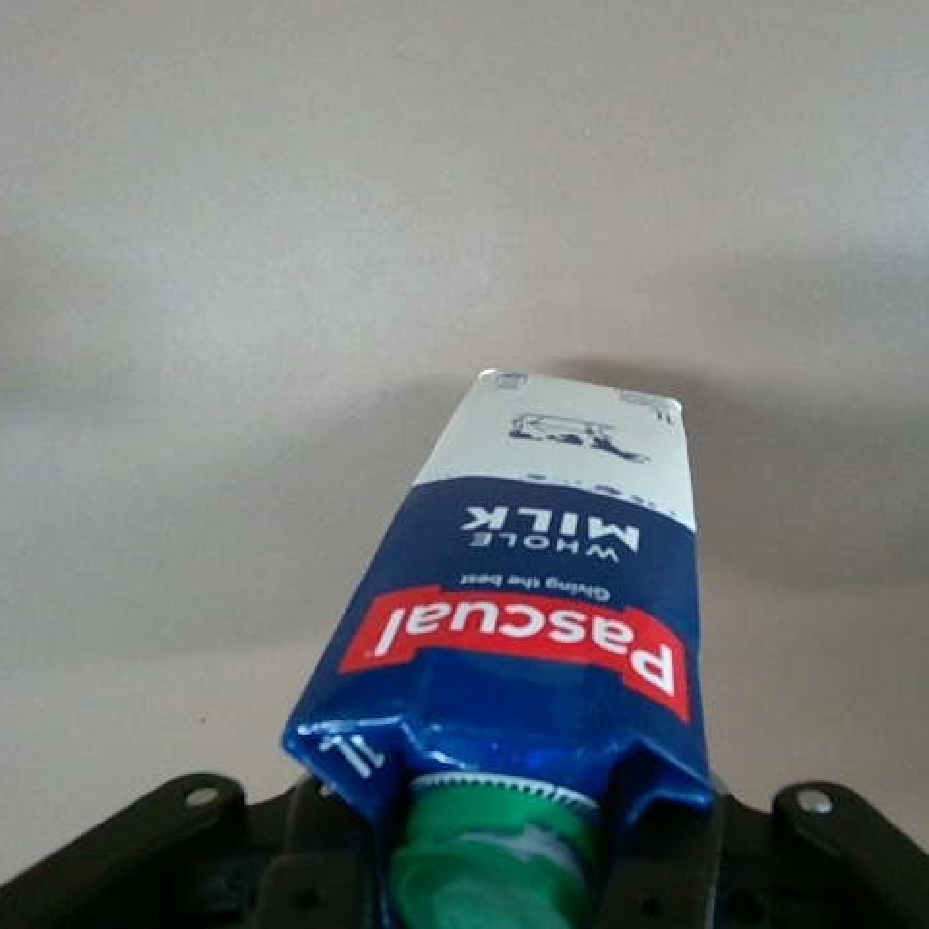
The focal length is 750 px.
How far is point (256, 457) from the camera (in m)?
0.35
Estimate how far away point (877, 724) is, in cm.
37.3
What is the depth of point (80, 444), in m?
0.35
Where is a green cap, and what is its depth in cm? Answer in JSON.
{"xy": [490, 856], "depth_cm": 9.6}
